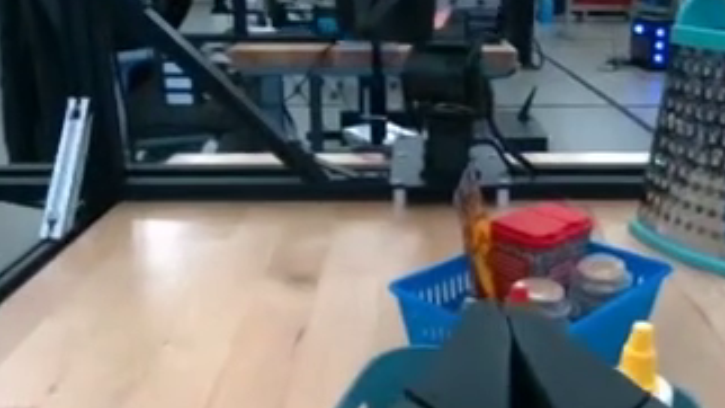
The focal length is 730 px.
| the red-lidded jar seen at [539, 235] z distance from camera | 442mm |
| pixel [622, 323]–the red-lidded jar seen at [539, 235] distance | 72mm |
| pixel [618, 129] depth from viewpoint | 3830mm |
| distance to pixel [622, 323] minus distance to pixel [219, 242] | -253mm |
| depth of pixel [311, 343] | 496mm |
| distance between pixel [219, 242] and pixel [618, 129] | 3525mm |
